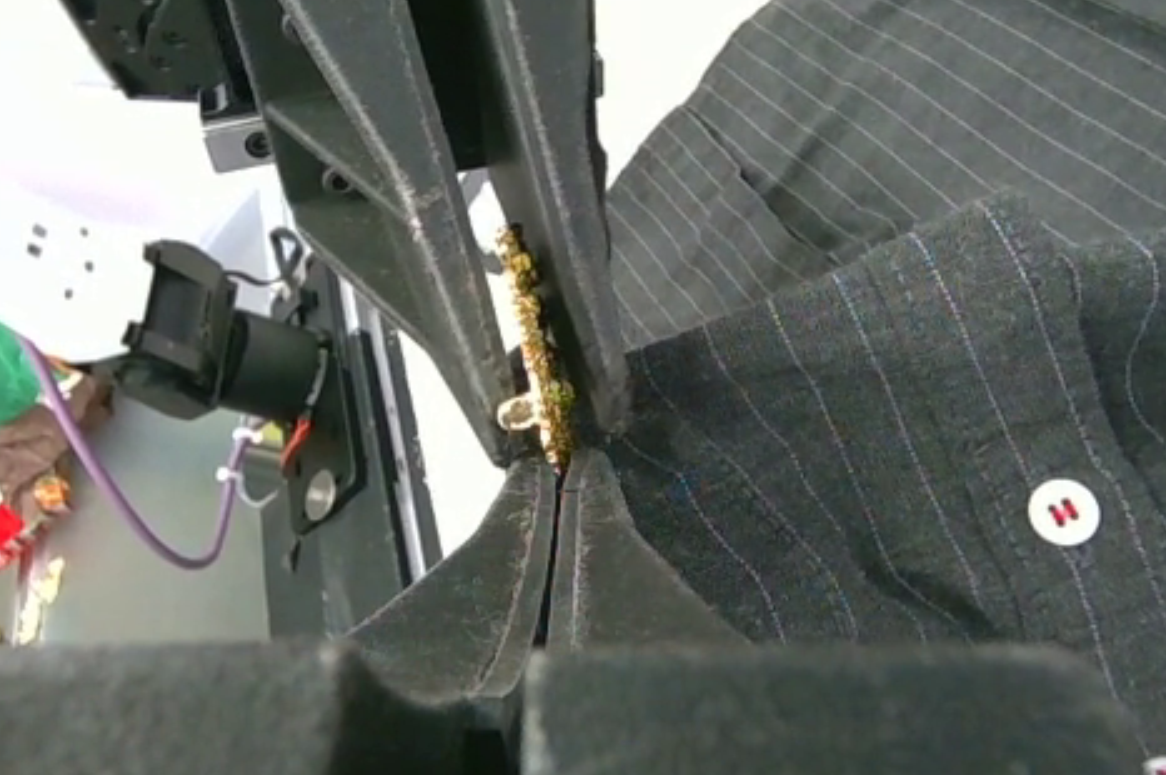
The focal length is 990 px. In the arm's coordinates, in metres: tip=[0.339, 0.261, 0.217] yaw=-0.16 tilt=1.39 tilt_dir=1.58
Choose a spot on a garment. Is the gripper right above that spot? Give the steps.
Garment: at (1014, 16)
Going straight down, the gripper lands at: (775, 541)
Error right in the picture ≈ 0.034 m
Error up in the picture ≈ 0.205 m
Picture right, in the arm's axes = (cos(yaw), sin(yaw)) = (cos(-0.16), sin(-0.16)) = (0.987, -0.159)
Picture up, in the arm's axes = (-sin(yaw), cos(yaw)) = (0.159, 0.987)
Move = error right × picture right + error up × picture up = 0.034 × (0.987, -0.159) + 0.205 × (0.159, 0.987) = (0.066, 0.197) m
Target = tip + move = (0.339, 0.261) + (0.066, 0.197) = (0.405, 0.458) m
Distance to move = √(0.066² + 0.197²) = 0.208 m
Lined up (within 0.02 m)? 0.208 ≥ 0.02, so no
